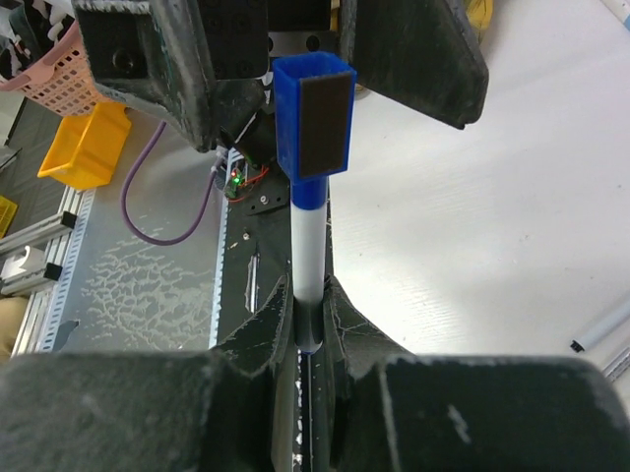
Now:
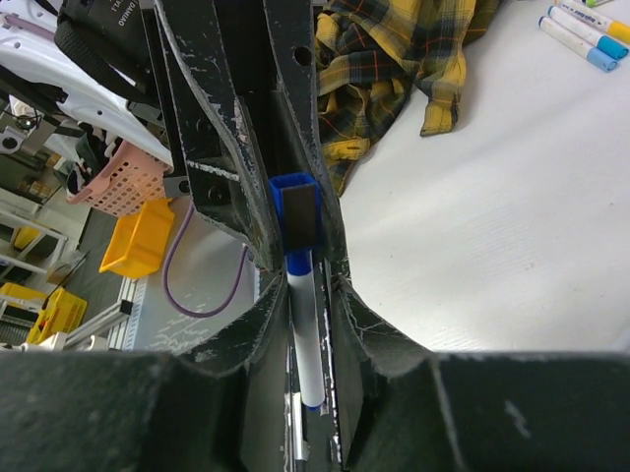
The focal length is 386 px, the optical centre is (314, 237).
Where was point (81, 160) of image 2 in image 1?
[16, 38]
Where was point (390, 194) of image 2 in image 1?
[384, 138]
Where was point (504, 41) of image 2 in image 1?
out of view
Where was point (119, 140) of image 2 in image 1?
[69, 20]
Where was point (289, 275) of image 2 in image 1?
moved
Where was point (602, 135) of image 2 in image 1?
[624, 111]
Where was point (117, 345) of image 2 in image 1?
[56, 260]
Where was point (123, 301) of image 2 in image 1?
[65, 213]
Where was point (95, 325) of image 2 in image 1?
[31, 235]
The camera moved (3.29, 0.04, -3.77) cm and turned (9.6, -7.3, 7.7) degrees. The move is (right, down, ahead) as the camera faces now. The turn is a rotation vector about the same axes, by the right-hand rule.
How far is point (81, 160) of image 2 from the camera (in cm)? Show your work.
Match in image 1: (16, 38)
Lens distortion: small
Corrected for the turn = (16, 38) rotated by (-9.6, 7.3, -7.7) degrees = (85, 158)
Disparity in x = 85 - 81 = 4 px, too small to triangulate
Depth ~ 87.4 cm
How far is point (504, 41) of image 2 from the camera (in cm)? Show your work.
Match in image 1: out of view, so can't triangulate
Depth ~ 48.4 cm
